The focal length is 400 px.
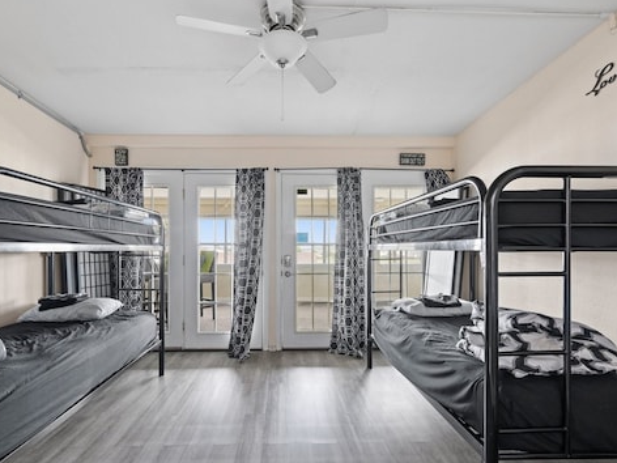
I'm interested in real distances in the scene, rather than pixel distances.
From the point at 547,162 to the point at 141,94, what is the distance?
3.21 m

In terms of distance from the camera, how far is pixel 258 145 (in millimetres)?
4496

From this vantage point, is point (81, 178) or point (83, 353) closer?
point (83, 353)

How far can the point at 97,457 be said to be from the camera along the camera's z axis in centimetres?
217

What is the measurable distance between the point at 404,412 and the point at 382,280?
2.01m

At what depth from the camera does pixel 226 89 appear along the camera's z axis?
322 centimetres

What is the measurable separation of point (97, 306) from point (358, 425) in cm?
223

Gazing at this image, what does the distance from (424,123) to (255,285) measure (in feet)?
8.03

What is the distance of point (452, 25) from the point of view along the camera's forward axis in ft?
7.94

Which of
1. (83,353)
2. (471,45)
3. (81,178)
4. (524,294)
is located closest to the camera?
(83,353)

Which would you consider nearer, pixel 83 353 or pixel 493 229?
pixel 493 229

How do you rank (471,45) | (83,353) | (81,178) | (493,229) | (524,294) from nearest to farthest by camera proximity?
(493,229)
(83,353)
(471,45)
(524,294)
(81,178)

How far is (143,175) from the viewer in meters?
4.42

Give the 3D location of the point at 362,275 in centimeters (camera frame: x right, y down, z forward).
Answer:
(59, 49, 449)

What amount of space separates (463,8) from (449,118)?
188cm

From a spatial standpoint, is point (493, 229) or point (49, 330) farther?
point (49, 330)

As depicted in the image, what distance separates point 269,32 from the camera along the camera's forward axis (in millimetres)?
1952

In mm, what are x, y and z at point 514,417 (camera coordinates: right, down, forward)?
(810, 737, 1614)

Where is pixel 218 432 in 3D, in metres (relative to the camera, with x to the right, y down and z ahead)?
(-0.58, 1.30, 2.52)

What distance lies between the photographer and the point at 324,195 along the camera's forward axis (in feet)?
15.4

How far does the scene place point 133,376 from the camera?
3.59 meters

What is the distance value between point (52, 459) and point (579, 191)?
2.89 m

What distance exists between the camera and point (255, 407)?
2.93 metres
